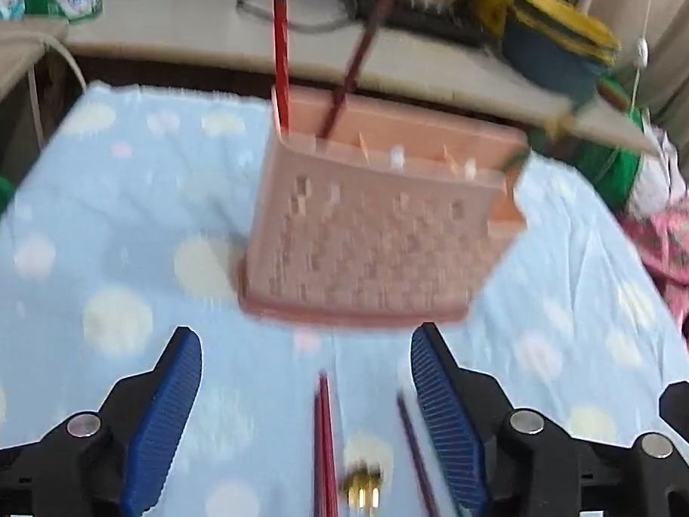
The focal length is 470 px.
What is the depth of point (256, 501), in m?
0.23
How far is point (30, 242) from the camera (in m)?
0.32
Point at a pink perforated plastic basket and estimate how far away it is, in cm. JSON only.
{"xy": [387, 223], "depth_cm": 26.7}
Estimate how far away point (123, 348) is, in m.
0.28
